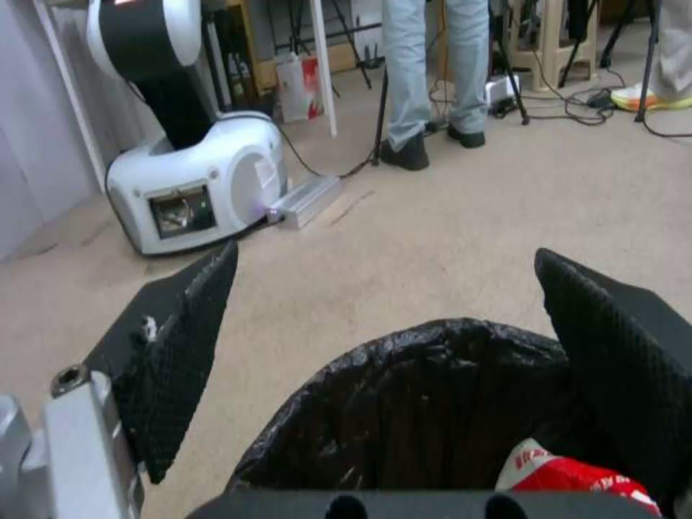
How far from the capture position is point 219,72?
244.2cm

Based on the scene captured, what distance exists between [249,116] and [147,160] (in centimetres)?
32.4

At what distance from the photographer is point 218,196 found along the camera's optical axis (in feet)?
3.293

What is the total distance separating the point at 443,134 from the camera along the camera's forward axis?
1.531m

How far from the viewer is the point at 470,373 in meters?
0.227

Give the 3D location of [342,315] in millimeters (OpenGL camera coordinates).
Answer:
(-2, -82, -733)

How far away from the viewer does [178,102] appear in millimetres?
1024

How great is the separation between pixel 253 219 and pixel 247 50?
8.249 ft

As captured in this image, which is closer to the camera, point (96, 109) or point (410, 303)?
point (410, 303)

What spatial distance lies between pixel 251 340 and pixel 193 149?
49.9 cm

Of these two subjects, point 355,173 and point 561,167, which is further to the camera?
point 355,173

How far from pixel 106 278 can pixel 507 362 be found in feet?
3.884

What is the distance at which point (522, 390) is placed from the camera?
22.1 centimetres

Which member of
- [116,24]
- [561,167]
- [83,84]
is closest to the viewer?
[116,24]

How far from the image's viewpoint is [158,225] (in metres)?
1.021

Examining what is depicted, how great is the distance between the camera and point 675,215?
0.792 metres

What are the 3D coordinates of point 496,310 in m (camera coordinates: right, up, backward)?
(0.289, -0.068, -0.666)
